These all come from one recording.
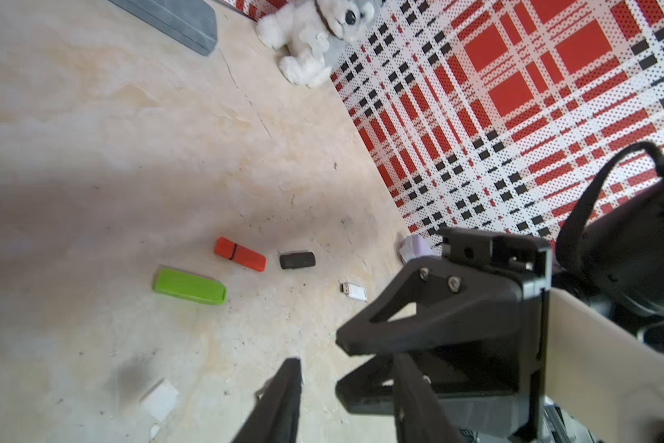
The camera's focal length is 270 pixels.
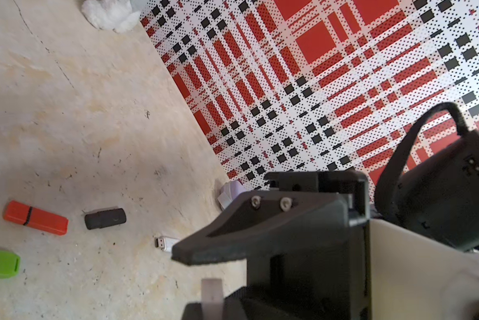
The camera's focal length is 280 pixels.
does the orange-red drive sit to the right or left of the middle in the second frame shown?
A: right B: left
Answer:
B
